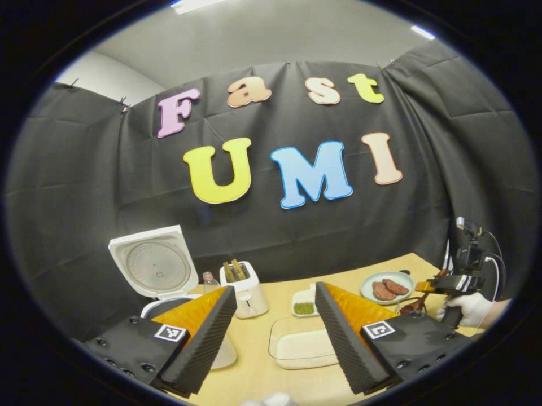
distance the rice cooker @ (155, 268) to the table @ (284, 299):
0.524 meters
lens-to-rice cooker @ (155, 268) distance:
0.461 meters
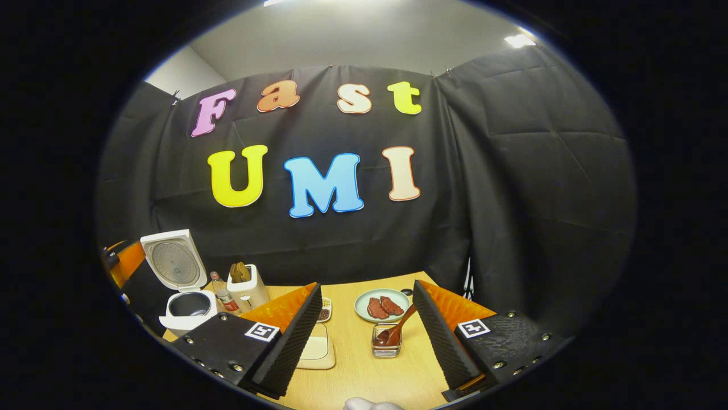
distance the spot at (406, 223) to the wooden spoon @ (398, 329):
0.625 meters
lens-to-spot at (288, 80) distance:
0.693 meters
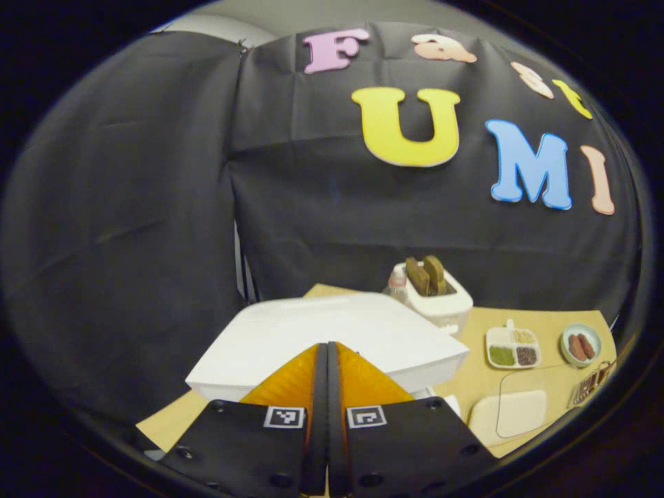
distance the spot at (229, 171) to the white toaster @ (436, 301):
0.876 meters
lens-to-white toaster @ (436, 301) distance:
0.411 meters
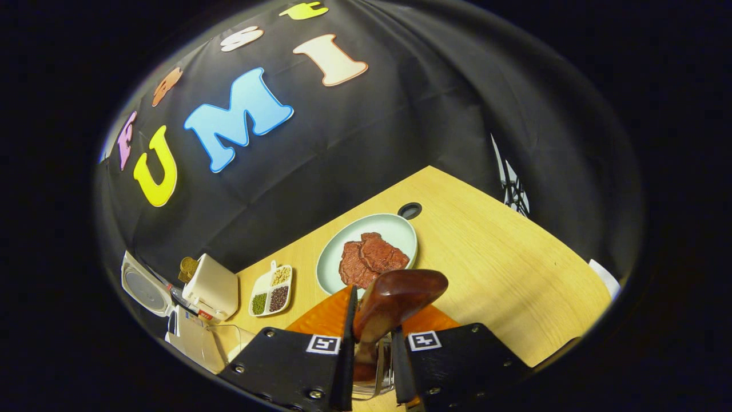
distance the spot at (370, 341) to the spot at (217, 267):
0.591 meters
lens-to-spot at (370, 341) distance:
0.079 meters
